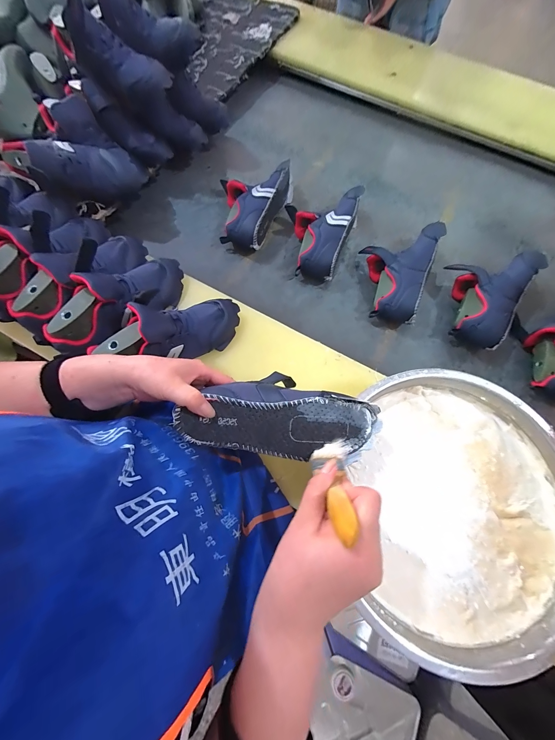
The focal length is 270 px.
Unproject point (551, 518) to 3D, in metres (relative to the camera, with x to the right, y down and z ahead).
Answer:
(0.370, 0.200, 0.361)

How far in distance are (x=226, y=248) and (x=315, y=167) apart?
1.113 feet

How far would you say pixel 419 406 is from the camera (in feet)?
1.334

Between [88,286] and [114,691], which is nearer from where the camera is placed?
[114,691]

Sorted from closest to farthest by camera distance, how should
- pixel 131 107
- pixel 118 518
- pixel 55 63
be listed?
pixel 118 518
pixel 131 107
pixel 55 63

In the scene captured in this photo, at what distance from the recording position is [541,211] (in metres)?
0.679

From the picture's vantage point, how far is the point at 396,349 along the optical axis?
0.552 meters

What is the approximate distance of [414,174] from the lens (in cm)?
70.6

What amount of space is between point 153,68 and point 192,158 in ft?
0.602

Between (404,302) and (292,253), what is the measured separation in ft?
0.904

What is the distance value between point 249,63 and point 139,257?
68.5 centimetres

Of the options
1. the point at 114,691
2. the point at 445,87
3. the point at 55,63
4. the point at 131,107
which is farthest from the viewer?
the point at 445,87

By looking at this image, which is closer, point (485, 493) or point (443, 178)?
point (485, 493)

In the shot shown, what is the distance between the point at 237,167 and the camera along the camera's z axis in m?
0.682

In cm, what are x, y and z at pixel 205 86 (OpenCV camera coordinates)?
(-19.6, -77.7, 73.2)

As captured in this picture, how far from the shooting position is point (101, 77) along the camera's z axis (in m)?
0.553

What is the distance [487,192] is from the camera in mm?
690

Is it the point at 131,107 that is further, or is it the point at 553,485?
the point at 131,107

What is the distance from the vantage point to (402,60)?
0.783 meters

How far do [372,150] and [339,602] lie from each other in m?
0.959

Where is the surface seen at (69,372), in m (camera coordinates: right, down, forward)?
(-0.239, 0.002, 0.307)

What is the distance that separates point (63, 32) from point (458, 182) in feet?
2.980

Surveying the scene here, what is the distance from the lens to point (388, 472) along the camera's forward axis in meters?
0.380
